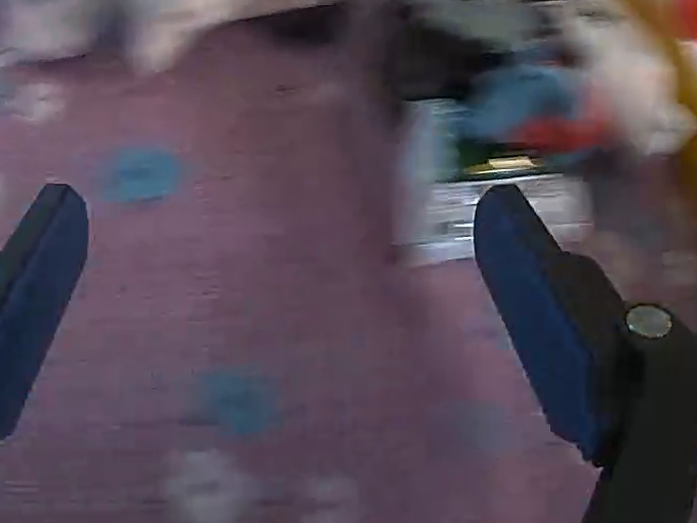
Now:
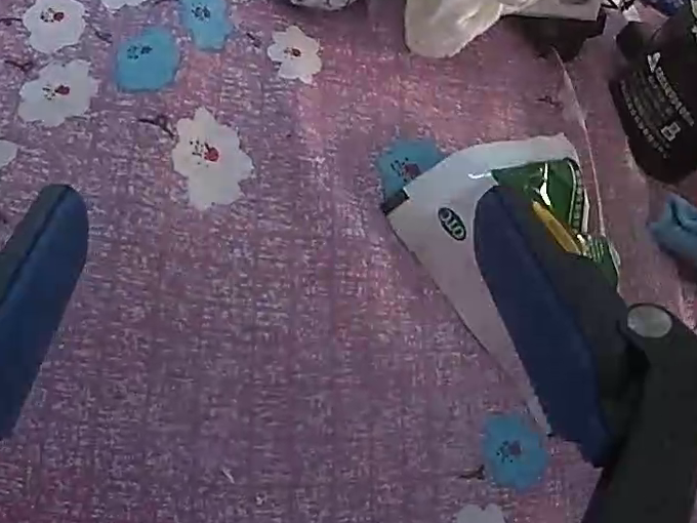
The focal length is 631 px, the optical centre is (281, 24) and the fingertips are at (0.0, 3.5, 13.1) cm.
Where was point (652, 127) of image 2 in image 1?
[407, 89]
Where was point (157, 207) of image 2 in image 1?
out of view
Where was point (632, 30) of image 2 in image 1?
out of view
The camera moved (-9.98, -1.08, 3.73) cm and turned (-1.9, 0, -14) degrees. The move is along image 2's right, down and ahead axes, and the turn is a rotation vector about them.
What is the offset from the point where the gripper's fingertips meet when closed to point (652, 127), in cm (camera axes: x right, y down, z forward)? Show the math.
In image 1: (407, 89)
Lens distortion: too large to triangulate
Depth by eye ~ 21.2 cm
Right of the camera ~ 14.4 cm
Down from the camera ~ 4.0 cm
From the fingertips = (right, down, depth) - fingertips = (14.4, 4.0, 21.2) - (0.0, 3.5, 13.1) = (14.4, 0.5, 8.1) cm
If I closed now, would that point be between the fingertips? no
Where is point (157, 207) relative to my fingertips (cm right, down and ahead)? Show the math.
In image 1: out of view, so can't triangulate
Depth by eye ~ 14.3 cm
Right of the camera ~ -2.9 cm
Down from the camera ~ 4.3 cm
From the fingertips = (right, down, depth) - fingertips = (-2.9, 4.3, 14.3) - (0.0, 3.5, 13.1) = (-2.9, 0.8, 1.2) cm
If I closed now, would that point be between the fingertips? maybe
